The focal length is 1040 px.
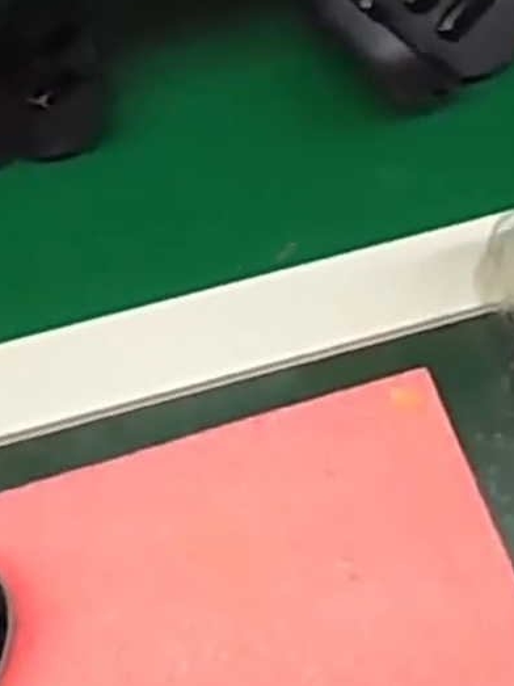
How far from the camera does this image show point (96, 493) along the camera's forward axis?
0.40 metres

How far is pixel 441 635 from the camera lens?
0.38 meters

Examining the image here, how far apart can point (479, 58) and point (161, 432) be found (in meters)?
0.23

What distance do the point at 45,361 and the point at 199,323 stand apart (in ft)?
0.22

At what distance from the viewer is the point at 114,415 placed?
42.8 cm

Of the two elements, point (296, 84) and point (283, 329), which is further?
point (296, 84)

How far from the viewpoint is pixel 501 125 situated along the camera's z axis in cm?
60.1

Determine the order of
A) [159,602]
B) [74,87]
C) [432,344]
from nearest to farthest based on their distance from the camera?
[159,602] → [432,344] → [74,87]

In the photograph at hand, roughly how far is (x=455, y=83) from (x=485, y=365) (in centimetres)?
13.5

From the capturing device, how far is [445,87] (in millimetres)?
464

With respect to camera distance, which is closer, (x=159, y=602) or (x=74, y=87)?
(x=159, y=602)

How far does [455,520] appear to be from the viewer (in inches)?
15.46

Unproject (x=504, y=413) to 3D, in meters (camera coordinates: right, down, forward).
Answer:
(0.098, 0.027, 0.419)

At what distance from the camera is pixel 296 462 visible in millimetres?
404

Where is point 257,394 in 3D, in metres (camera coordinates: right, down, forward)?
(0.000, 0.020, 0.431)

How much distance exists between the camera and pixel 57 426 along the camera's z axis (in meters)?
0.42

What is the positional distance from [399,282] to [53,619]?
0.19m

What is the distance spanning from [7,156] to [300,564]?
22.3 centimetres

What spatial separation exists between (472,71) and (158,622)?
0.932 feet

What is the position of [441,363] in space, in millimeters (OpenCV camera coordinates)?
(75, 8, 426)

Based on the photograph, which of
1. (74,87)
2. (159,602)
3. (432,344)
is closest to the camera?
(159,602)

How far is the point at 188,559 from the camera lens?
39.0cm
